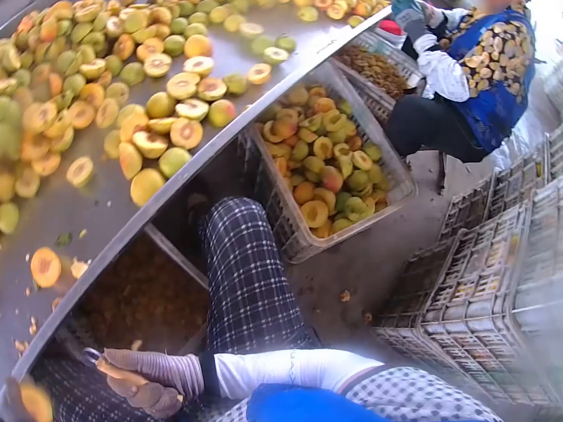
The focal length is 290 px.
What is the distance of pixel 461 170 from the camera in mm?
1149

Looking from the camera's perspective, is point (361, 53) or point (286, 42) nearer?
point (286, 42)

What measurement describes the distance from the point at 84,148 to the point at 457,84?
934 mm

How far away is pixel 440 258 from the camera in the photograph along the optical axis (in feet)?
2.472

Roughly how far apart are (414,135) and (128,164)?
2.323 feet

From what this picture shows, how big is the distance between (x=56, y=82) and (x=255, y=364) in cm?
65.9

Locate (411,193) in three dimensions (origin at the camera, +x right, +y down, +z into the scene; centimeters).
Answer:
(35.1, -4.5, 71.5)

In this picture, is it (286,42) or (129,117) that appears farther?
(286,42)

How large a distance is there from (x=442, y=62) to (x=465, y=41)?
0.158m

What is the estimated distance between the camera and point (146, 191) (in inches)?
17.95

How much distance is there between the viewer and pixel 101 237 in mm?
433

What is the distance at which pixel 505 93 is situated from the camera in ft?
1.971

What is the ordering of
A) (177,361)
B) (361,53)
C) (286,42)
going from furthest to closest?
(361,53) → (286,42) → (177,361)

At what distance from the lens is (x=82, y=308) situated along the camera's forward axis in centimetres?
58.1

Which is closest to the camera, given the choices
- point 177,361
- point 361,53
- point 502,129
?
point 177,361

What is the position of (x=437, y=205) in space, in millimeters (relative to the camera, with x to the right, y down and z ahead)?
(651, -16, 1062)

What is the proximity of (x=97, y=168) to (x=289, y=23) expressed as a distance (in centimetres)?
73.1

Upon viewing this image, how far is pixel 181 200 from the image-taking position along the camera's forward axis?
0.811m

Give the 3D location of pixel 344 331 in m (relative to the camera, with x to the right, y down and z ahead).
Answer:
(0.195, 0.377, 0.819)

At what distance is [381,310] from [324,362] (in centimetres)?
60.4

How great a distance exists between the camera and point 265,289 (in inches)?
16.55

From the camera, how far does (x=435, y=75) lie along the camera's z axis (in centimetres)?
67.1
